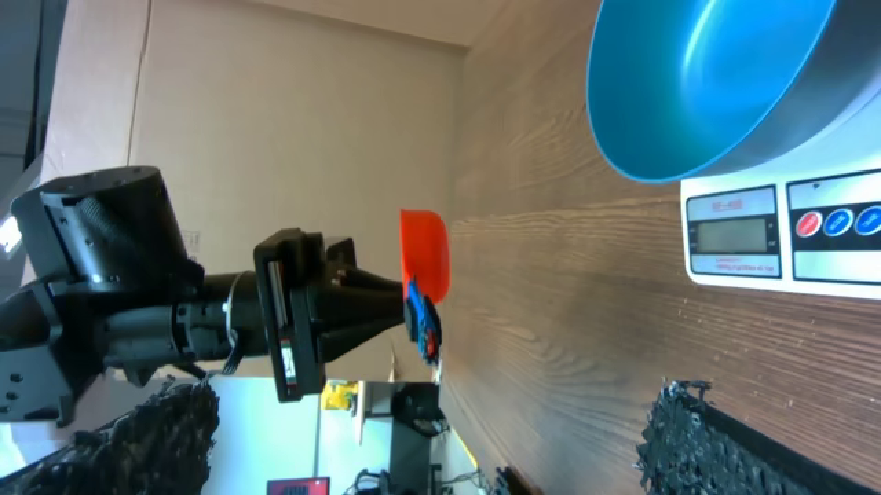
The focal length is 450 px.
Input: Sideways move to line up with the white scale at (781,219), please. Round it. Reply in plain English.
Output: About 0.20m to the right.
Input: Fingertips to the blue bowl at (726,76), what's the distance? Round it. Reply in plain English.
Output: Around 0.29m to the blue bowl at (726,76).
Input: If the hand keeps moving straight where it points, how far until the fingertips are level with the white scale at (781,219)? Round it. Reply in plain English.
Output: About 0.17m, forward only.
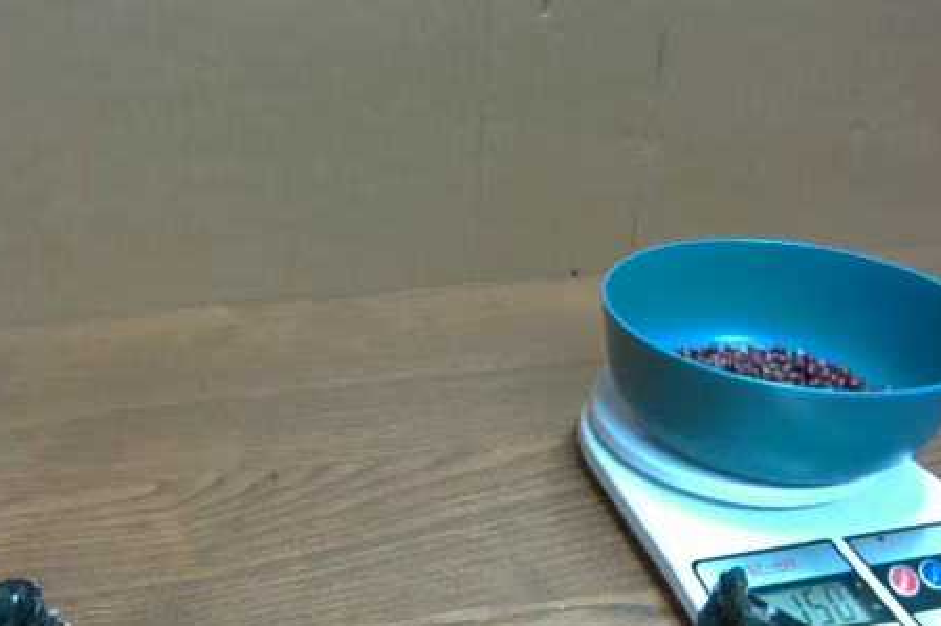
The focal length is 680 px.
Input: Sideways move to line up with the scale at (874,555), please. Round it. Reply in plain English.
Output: About 0.21m to the right.
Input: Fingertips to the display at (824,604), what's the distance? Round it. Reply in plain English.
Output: Around 0.26m to the display at (824,604).
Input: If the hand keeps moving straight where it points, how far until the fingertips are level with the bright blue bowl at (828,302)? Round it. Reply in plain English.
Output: About 0.29m, forward only.
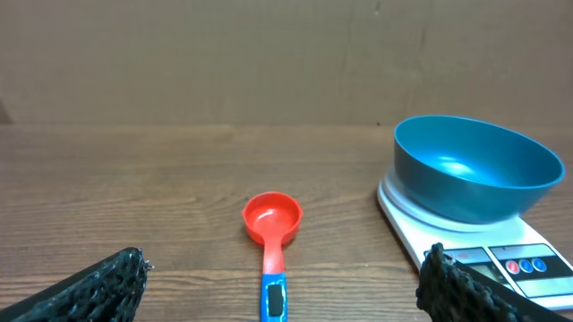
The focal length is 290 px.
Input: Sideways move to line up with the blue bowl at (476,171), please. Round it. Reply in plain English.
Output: About 0.25m to the right.
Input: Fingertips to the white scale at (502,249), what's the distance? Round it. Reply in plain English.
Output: Around 0.31m to the white scale at (502,249).
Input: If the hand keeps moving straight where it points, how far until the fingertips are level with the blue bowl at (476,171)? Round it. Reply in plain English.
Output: About 0.27m, forward only.
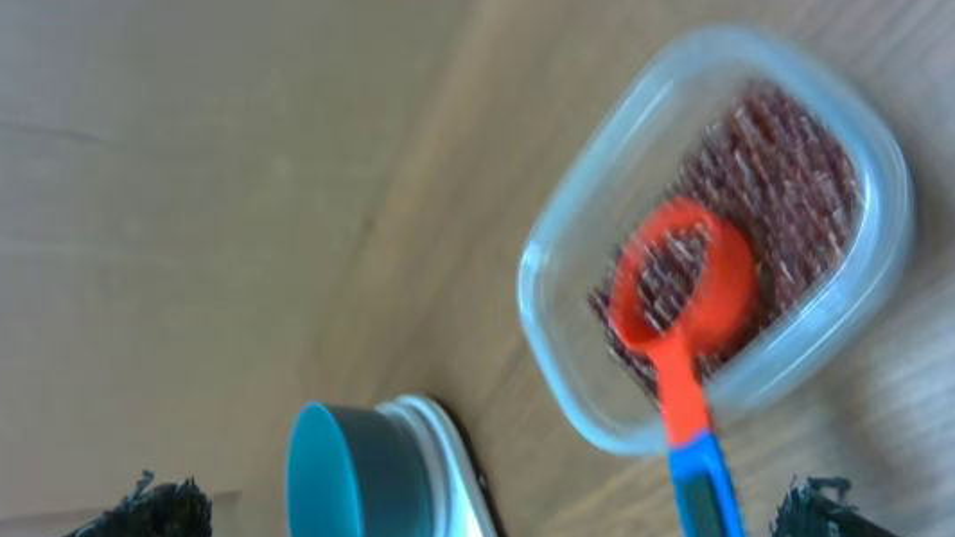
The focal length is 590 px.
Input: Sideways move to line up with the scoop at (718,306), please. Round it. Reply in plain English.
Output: About 0.08m to the right.
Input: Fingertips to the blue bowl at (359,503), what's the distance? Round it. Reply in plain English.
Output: Around 0.30m to the blue bowl at (359,503).
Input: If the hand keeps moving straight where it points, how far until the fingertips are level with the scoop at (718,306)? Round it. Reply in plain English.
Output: About 0.12m, forward only.
